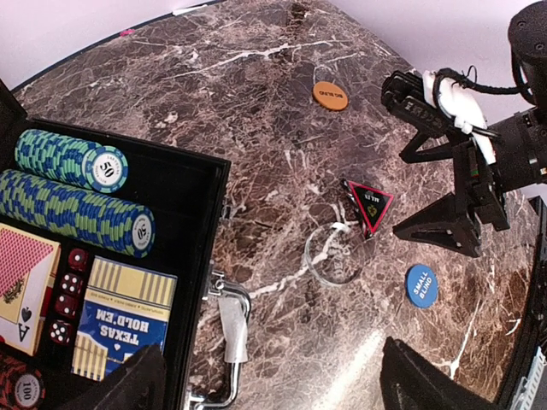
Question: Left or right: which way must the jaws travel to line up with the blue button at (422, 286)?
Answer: right

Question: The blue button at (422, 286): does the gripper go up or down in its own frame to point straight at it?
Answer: down

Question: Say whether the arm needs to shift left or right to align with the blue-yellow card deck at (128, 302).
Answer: left

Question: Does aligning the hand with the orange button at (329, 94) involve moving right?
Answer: yes

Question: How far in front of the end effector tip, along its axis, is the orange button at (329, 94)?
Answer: 32.5 centimeters

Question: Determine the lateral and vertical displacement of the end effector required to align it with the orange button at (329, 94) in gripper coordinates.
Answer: right: 7.8 centimeters and up: 7.5 centimeters

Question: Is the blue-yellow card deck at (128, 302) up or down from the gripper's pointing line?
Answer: down

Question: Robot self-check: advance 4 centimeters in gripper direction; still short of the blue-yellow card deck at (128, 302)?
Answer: yes

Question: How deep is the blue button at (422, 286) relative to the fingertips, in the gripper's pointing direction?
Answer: 16.0 centimeters

